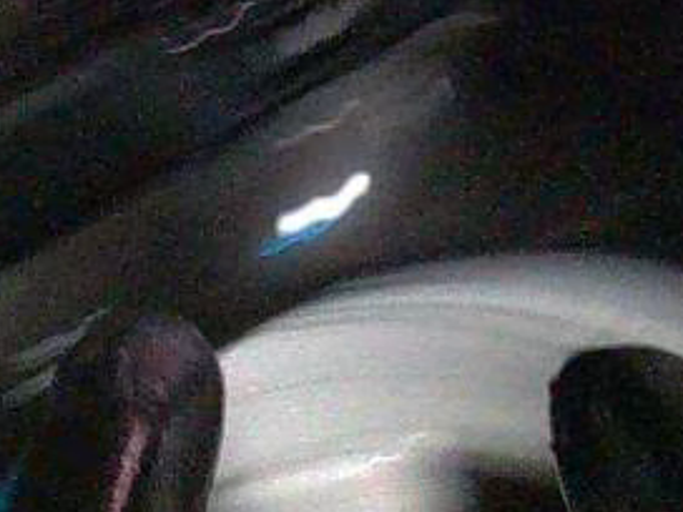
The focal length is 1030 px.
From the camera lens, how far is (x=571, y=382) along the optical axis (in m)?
0.103

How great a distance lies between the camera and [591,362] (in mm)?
99

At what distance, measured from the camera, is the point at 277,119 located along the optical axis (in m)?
0.370

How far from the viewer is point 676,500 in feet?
0.244

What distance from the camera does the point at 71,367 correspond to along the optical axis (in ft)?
0.285

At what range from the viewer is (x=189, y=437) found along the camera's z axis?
0.085 meters

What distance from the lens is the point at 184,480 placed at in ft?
0.275
